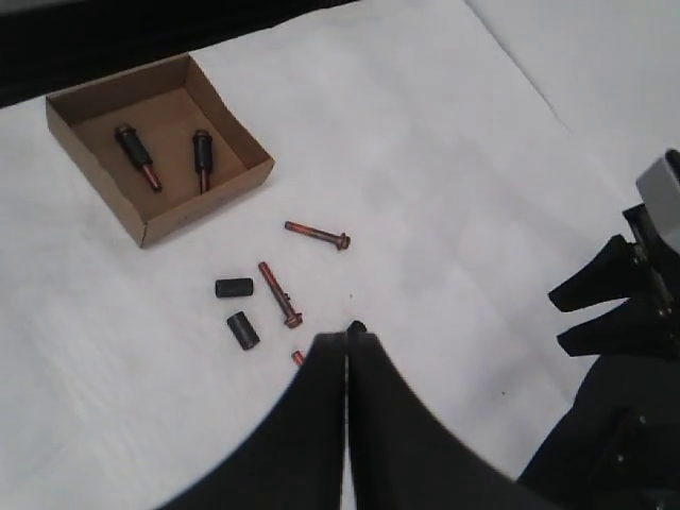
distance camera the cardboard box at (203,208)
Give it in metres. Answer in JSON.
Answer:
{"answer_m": 0.493}
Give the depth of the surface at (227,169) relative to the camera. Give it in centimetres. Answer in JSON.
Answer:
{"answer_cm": 54.6}
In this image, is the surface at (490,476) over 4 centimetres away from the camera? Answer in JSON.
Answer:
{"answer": true}
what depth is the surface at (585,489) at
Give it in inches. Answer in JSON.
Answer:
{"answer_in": 22.5}
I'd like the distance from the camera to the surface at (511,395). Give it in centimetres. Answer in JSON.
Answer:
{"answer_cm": 58.0}
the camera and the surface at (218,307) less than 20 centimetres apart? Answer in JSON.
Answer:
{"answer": false}
